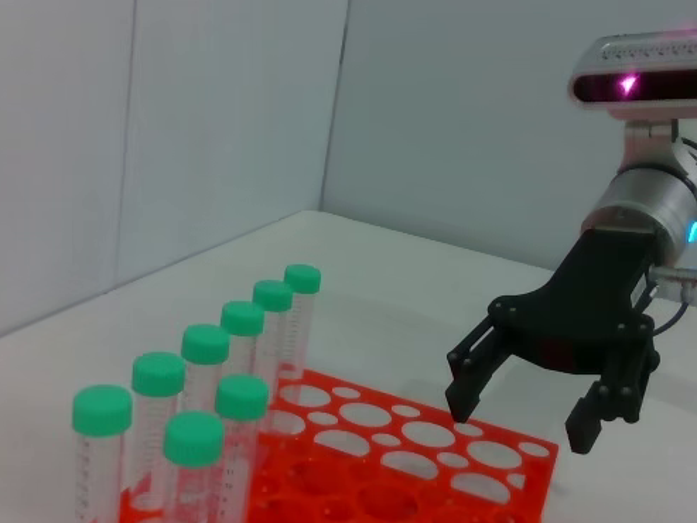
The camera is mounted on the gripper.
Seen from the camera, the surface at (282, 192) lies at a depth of 37.1 in.
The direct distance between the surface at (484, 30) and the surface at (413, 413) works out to 21.7 in.
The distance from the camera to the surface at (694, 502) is 21.2 in.
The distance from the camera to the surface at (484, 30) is 36.0 in.
